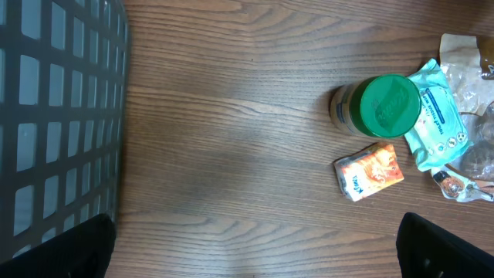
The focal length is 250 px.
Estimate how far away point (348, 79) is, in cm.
33.4
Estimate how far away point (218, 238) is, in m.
0.343
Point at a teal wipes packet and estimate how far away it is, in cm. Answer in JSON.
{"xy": [436, 138], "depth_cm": 31.5}
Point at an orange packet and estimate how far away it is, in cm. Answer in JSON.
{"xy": [367, 170], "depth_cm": 31.6}
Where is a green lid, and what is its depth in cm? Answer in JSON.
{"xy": [387, 101], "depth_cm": 23.8}
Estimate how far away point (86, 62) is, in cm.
19.7
